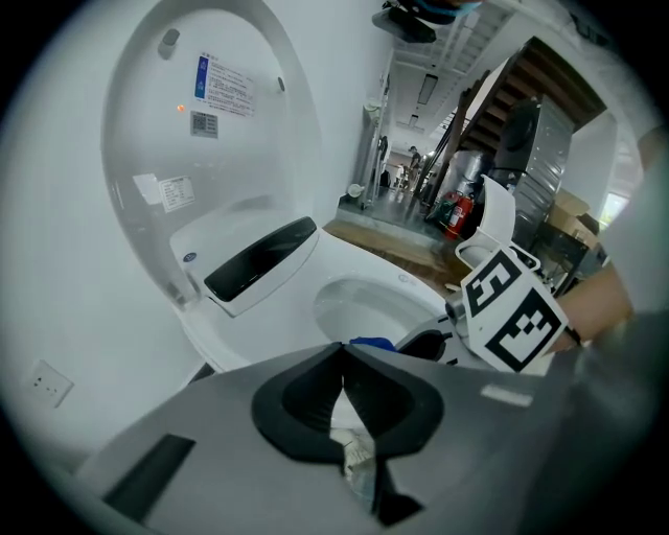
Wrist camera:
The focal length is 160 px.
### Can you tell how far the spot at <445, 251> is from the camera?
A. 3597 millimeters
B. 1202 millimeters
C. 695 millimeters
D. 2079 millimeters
B

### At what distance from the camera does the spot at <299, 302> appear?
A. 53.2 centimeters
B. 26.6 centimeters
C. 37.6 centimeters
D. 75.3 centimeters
B

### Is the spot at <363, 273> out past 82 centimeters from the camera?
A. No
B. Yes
A

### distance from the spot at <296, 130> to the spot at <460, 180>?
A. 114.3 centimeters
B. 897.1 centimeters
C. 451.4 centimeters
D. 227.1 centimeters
D

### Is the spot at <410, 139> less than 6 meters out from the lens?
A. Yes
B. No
A

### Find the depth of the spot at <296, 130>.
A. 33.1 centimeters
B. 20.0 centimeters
A

